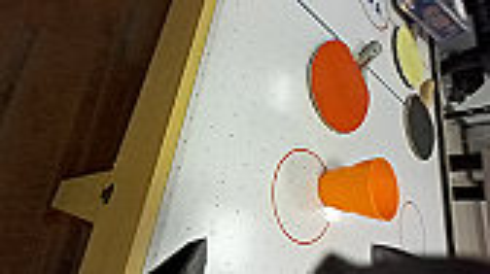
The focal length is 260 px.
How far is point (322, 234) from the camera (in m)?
0.367
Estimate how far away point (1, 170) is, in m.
0.733
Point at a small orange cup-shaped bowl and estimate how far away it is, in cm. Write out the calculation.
Location: (357, 188)
Opposite edges: (319, 189), (398, 189)
Span in the image = 398 - 319 = 79 px
True span ≈ 10.5 cm
Distance = focal length * true span / span in the image = 260 * 10.5 / 79 = 34.6 cm
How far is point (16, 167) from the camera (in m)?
0.753
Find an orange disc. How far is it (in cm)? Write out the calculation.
Location: (336, 83)
Opposite edges: (323, 43), (351, 129)
Span in the image = sqrt((351 - 323)^2 + (129 - 43)^2) = 90 px
True span ≈ 14.9 cm
Distance = focal length * true span / span in the image = 260 * 14.9 / 90 = 43.0 cm
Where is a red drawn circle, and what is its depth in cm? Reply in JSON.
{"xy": [298, 243], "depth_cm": 33.5}
